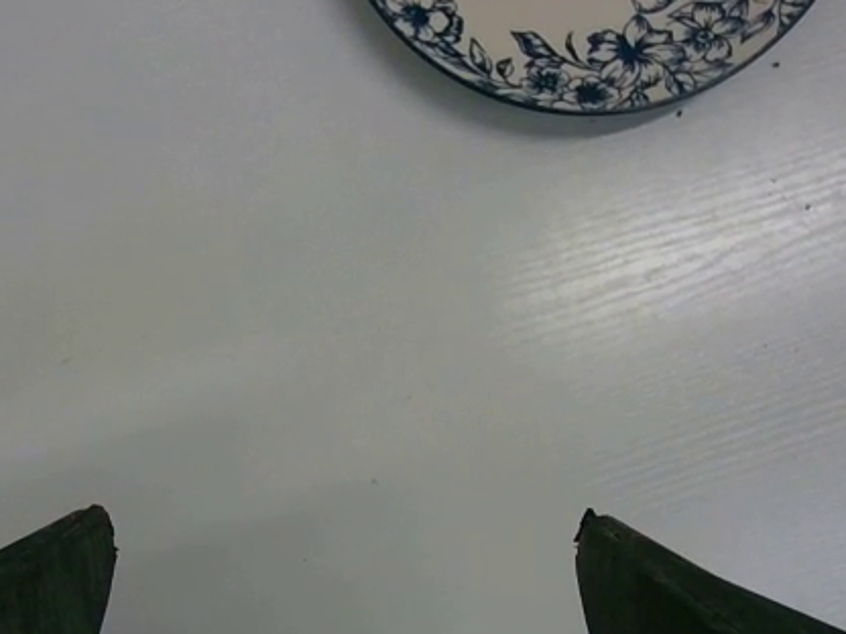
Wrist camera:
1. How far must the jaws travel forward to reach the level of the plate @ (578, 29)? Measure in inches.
In the pointing direction, the distance still to close between the jaws and the plate is 10.3 in.
